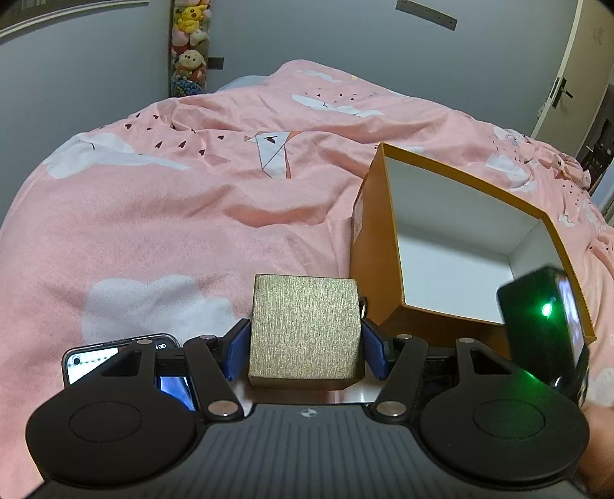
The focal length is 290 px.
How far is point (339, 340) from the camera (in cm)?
13.1
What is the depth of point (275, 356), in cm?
12.4
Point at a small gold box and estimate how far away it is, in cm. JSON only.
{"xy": [291, 352], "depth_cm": 12.6}
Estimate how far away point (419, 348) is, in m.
0.09
